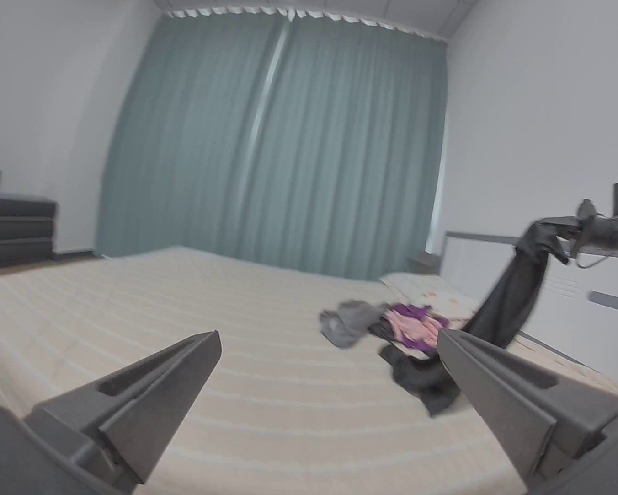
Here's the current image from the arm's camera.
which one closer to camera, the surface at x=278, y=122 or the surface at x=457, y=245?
The surface at x=457, y=245.

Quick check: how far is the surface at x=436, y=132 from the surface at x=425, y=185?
53 centimetres.

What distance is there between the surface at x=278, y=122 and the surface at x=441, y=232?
168 centimetres.

